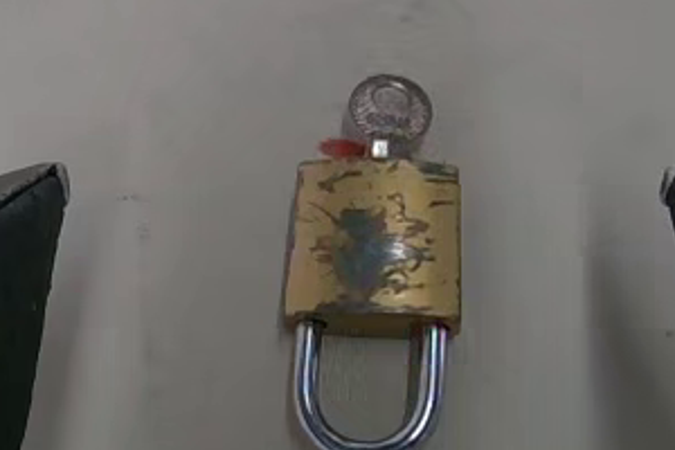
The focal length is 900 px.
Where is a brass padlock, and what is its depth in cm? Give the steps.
Pixel: (372, 259)
Endpoints: (286, 270), (460, 270)
Size in the image = 460 − 286 = 174 px
Actual size ≈ 2.2 cm
Distance from the camera = focal length × actual size / size in the image = 900 × 2.2 / 174 = 11.4 cm
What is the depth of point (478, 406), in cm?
11.0
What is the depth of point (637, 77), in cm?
13.3
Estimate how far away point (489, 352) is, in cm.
11.4
